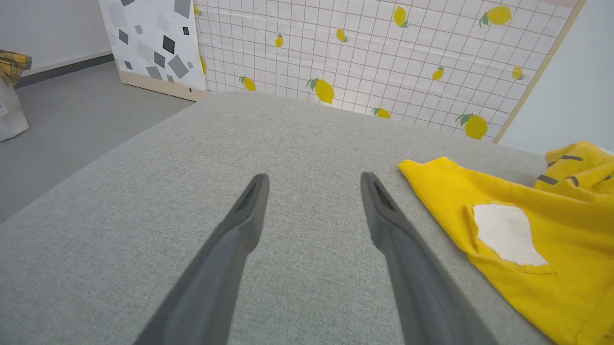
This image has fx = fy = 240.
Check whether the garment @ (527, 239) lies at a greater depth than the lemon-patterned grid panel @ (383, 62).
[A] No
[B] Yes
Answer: A
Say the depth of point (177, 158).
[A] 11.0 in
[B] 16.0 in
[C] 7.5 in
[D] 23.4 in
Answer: A
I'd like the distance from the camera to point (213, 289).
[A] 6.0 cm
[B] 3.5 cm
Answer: A
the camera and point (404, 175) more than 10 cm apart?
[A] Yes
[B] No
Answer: A
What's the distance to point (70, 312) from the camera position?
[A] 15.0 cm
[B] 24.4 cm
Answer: A
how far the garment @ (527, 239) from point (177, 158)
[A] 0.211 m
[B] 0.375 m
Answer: B
